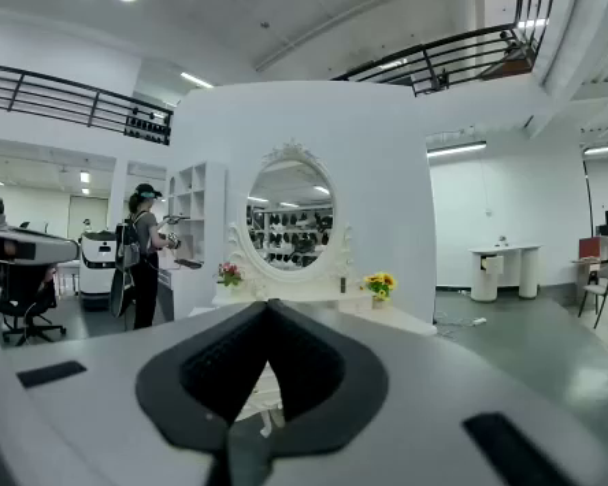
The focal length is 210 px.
The estimated depth of the point at (x=381, y=311) from the camera is 1.0 m.
Relative to the camera, the point at (x=85, y=241) sits at a depth of 1.9 m.
The difference in camera distance, the point at (x=136, y=151) minus the point at (x=103, y=307), is 0.7 m.
The point at (x=249, y=106) lies at roughly 1.9 m from the camera.
The distance between the lens and the point at (x=232, y=197) is 2.1 m.
The distance from the camera to the point at (x=154, y=151) comes out to 3.0 m.
In the real scene, the point at (x=136, y=151) and the point at (x=232, y=197) are separated by 2.6 m, point to point.
